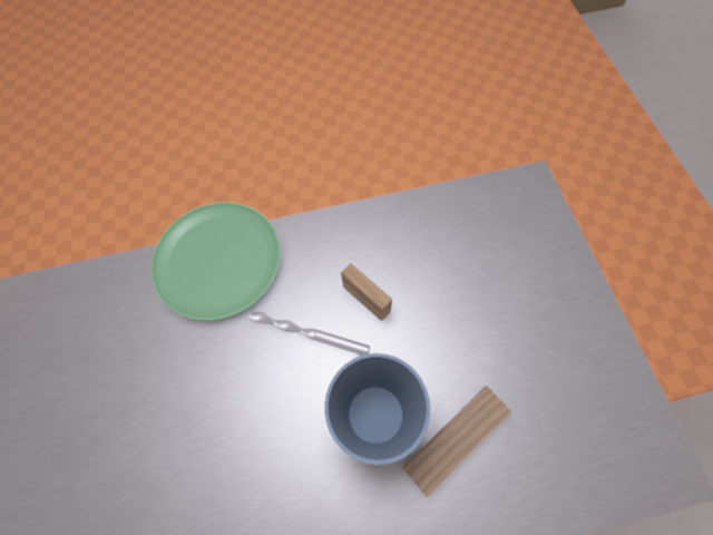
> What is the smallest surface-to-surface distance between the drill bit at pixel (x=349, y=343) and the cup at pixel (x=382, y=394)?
~26 mm.
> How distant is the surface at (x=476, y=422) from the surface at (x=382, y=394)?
~91 mm.
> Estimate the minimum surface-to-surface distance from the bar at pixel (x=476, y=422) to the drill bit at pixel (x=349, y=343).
~97 mm.
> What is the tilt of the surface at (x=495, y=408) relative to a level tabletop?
~0 deg.
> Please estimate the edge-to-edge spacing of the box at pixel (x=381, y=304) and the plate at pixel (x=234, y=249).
~73 mm.
